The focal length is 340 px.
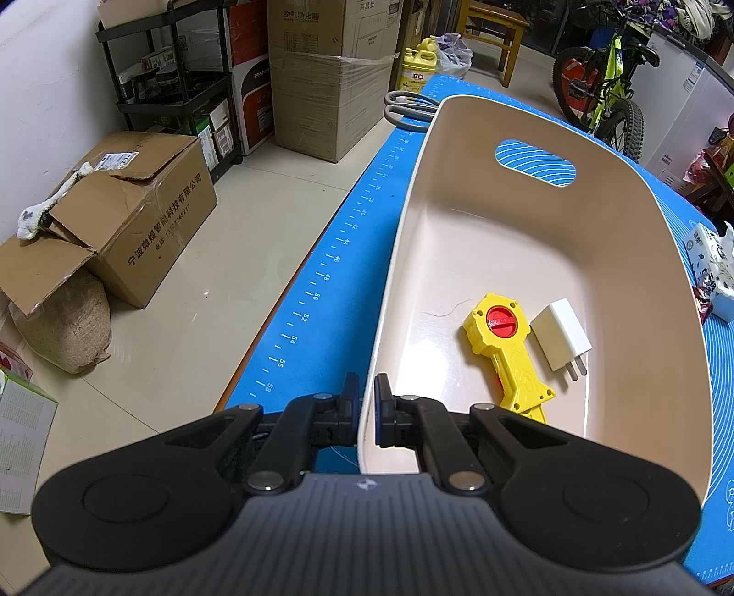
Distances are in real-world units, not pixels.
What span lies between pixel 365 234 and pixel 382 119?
3.470ft

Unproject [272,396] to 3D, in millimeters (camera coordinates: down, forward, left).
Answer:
(65, 217, 64)

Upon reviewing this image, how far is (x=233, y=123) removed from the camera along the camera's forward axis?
0.881 m

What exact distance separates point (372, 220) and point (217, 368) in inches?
20.86

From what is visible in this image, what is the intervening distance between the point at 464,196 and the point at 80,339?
783 millimetres

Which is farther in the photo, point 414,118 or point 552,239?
point 414,118

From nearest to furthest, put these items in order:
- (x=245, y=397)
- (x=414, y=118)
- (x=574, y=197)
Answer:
1. (x=245, y=397)
2. (x=574, y=197)
3. (x=414, y=118)

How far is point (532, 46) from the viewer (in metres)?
2.121

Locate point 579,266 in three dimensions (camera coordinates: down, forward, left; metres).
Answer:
(-0.033, 0.295, -0.211)

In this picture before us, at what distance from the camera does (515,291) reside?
0.278 meters

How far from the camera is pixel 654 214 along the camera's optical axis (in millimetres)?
199

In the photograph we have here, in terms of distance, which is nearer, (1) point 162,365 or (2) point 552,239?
(2) point 552,239

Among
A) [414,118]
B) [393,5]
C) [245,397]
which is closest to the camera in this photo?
[245,397]

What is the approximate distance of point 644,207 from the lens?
210mm

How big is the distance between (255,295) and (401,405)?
711mm

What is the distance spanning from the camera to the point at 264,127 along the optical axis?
0.991m

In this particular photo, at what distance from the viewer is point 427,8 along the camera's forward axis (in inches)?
45.52

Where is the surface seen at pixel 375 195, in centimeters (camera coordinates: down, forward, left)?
(-10.2, 32.4, -0.6)

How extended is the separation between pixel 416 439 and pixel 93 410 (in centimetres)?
82.7

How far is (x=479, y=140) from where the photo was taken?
0.258 meters

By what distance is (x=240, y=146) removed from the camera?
95.8 centimetres

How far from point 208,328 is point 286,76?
0.718 meters

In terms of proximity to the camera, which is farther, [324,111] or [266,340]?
[324,111]
